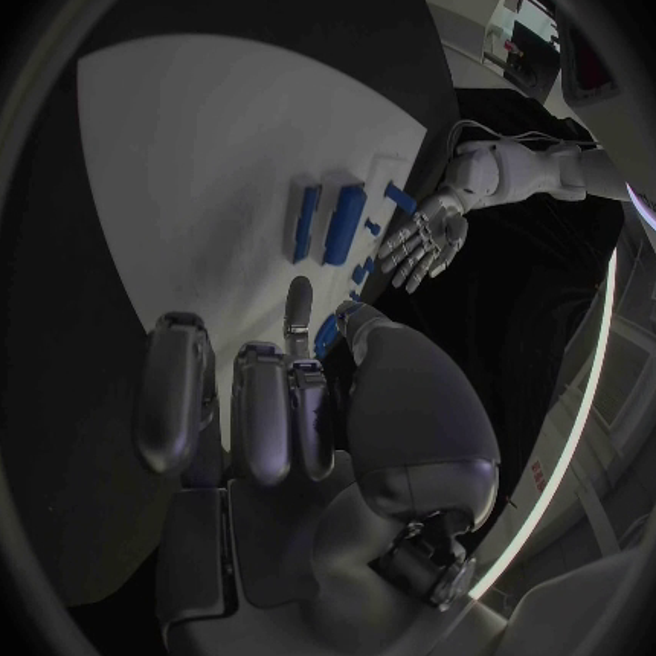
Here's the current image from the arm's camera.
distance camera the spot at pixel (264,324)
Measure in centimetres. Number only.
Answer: 20.4
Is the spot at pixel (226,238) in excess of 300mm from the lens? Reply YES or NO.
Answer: NO
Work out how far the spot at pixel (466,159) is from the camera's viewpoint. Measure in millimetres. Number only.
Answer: 297
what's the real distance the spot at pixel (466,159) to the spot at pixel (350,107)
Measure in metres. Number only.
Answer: 0.340
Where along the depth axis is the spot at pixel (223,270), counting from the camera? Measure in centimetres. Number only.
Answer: 12.5
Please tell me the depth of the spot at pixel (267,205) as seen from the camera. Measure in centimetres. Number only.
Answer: 12.3
